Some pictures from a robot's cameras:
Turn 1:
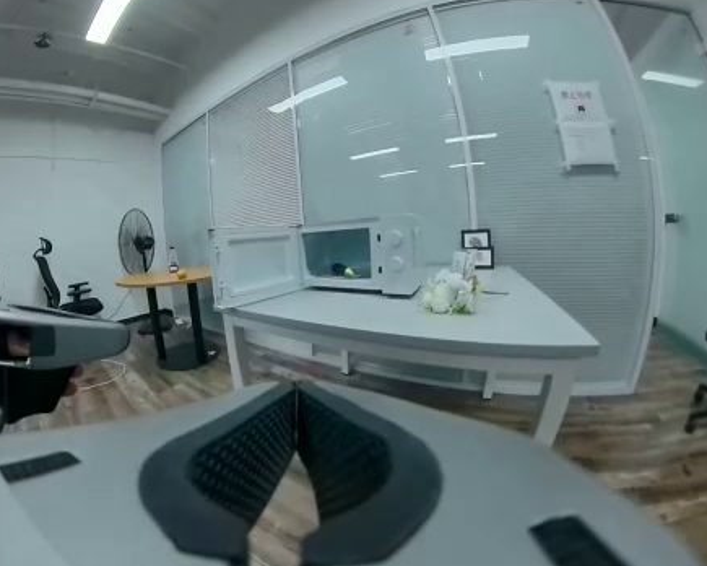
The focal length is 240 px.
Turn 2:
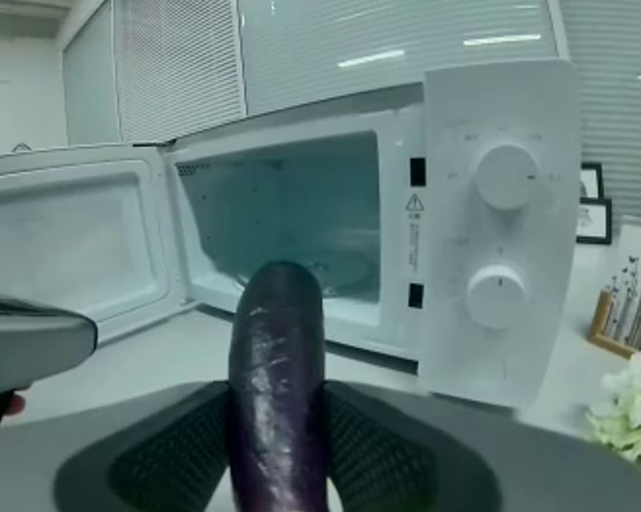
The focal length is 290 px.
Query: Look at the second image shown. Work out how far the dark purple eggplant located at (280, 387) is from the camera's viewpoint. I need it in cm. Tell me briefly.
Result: 9.9cm or so.
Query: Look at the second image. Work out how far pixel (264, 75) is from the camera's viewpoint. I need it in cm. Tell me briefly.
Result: The camera is 98.4cm from pixel (264, 75).
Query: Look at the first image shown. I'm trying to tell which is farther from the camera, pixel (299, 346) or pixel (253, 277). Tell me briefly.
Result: That's pixel (299, 346).
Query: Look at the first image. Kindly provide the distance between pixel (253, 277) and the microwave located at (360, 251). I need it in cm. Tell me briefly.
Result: Estimated: 46.8cm.
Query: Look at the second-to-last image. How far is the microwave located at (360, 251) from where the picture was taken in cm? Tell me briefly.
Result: I'd say 103.1cm.
